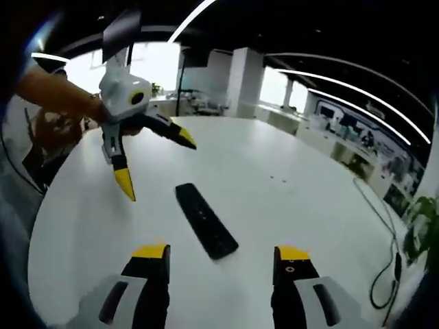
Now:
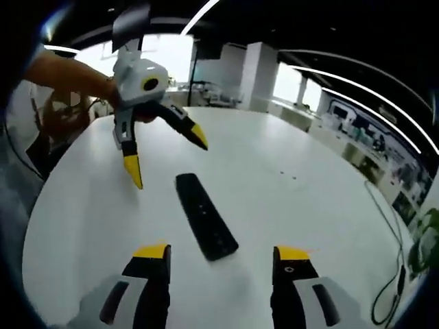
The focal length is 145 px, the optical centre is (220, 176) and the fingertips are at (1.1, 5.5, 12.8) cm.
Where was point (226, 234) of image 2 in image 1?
[226, 236]
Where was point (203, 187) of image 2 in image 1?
[201, 195]
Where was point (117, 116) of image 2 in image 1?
[105, 132]
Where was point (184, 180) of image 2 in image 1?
[184, 190]
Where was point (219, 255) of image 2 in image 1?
[220, 254]
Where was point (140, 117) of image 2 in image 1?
[128, 130]
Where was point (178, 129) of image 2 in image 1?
[165, 135]
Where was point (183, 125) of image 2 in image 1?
[170, 131]
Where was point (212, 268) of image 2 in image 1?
[213, 268]
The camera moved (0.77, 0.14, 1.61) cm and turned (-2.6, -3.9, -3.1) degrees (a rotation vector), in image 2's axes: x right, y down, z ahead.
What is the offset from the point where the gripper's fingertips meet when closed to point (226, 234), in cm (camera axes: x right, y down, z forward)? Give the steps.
Match in image 1: (226, 236)
Lens distortion: small
With the camera's turn undone = (226, 236) rotated by (2.6, 3.9, 3.1) degrees = (233, 229)
Disparity in x = 233 - 226 = 7 px, too small to triangulate
Depth by eye ≈ 16.5 cm
Right of the camera ≈ 0.7 cm
Down from the camera ≈ 7.0 cm
From the fingertips = (right, down, depth) - fingertips = (0.7, 7.0, 16.5) - (1.1, 5.5, 12.8) = (-0.4, 1.5, 3.7) cm
Between the fingers? no
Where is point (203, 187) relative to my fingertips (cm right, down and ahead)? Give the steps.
Match in image 1: (201, 195)
Lens distortion: small
With the camera's turn undone = (201, 195) rotated by (2.6, 3.9, 3.1) degrees = (210, 187)
Disparity in x = 210 - 203 = 7 px, too small to triangulate
Depth by eye ≈ 23.1 cm
Right of the camera = (x - centre x) * depth / focal length = (203 - 220) * 23.1 / 145 = -2.7 cm
Down from the camera = (y - centre y) * depth / focal length = (187 - 176) * 23.1 / 145 = 1.8 cm
From the fingertips = (right, down, depth) - fingertips = (-2.7, 1.8, 23.1) - (1.1, 5.5, 12.8) = (-3.8, -3.7, 10.3) cm
Between the fingers? no
